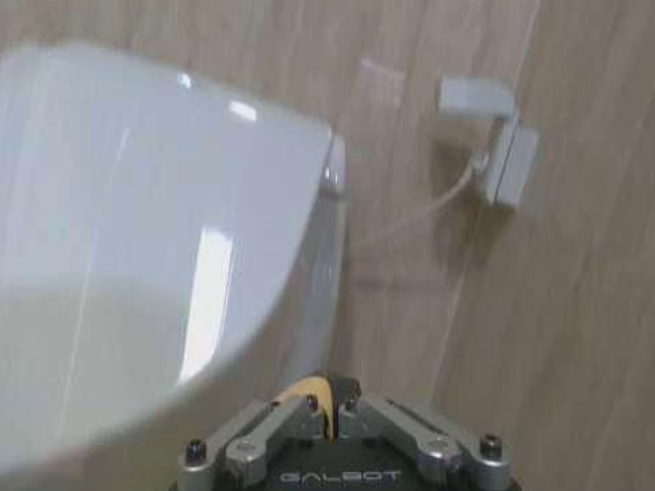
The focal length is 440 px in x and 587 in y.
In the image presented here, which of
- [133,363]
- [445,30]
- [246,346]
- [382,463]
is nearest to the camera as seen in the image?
[382,463]

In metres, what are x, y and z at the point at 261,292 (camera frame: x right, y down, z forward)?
(-0.049, 0.026, 0.321)

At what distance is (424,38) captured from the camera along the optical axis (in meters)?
0.782

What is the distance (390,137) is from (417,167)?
64mm

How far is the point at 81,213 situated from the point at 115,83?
188mm

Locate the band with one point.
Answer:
(307, 402)

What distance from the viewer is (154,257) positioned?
320 mm

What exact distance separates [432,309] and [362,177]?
229mm

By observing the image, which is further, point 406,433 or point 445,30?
point 445,30

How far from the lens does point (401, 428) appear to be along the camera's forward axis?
0.133 metres

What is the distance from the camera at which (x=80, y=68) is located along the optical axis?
47.3 centimetres

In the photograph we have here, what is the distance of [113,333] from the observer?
0.263m

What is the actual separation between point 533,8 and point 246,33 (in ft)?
1.640

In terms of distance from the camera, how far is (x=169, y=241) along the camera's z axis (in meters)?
0.336

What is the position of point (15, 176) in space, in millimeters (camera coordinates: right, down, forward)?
(-252, -42, 341)

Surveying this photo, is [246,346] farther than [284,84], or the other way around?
[284,84]

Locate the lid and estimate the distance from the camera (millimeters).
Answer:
(64, 277), 284 millimeters

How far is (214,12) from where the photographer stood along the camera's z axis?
31.21 inches

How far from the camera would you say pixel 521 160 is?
67.5cm
